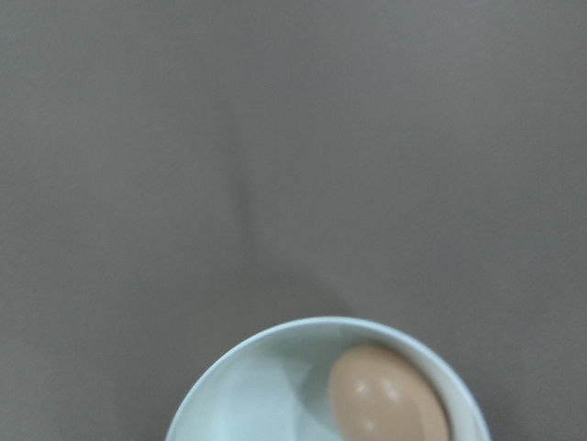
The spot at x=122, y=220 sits 199 millimeters from the camera.
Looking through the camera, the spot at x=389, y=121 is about 205 millimeters away.
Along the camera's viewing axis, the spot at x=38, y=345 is 195 millimeters out.
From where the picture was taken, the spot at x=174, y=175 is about 200 millimeters away.
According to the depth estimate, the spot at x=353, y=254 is 202 millimeters from the camera.
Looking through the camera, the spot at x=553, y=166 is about 207 millimeters away.
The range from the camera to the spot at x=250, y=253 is 200 millimeters.
